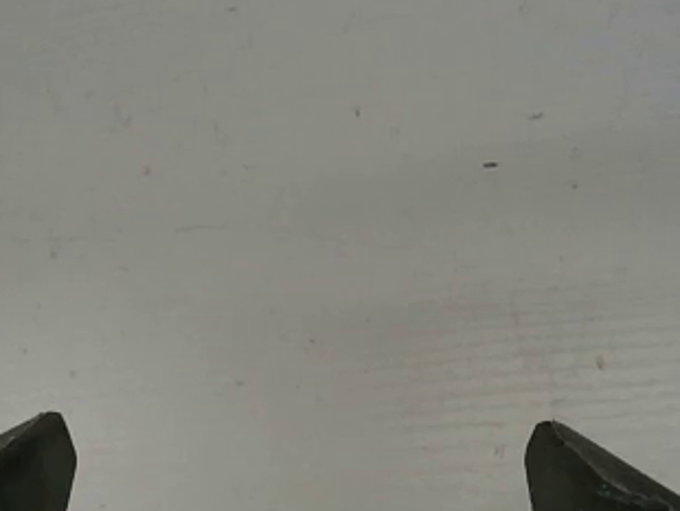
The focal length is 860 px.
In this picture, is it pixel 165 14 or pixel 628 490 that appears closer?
pixel 628 490

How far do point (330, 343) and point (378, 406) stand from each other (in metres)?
0.027

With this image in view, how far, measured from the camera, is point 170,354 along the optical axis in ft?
0.973

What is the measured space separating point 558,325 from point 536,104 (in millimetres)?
73

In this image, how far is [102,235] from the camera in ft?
1.046

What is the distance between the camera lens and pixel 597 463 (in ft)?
0.389

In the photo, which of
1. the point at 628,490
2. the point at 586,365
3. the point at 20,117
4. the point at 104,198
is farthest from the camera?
the point at 20,117

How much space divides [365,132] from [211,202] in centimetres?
6.0

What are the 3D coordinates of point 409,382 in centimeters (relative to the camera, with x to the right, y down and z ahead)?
(2.2, 4.0, 26.9)

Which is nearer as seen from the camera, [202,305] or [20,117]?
[202,305]

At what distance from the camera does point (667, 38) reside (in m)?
0.276

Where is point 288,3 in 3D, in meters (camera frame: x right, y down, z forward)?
(-0.019, -0.091, 0.322)

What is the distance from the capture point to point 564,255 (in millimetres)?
266

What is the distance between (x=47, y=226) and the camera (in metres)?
0.328

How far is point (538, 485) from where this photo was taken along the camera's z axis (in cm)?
14.5

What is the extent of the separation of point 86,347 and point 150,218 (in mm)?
52

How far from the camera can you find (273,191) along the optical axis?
302mm

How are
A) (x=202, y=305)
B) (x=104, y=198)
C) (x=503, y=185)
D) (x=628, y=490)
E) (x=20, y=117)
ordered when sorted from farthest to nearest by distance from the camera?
(x=20, y=117) → (x=104, y=198) → (x=202, y=305) → (x=503, y=185) → (x=628, y=490)

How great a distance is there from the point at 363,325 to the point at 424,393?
0.030m

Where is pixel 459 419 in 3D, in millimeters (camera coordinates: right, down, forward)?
(37, 51, 261)

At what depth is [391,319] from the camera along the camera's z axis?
0.276 m

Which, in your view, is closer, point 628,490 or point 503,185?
point 628,490

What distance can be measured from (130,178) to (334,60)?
0.086m
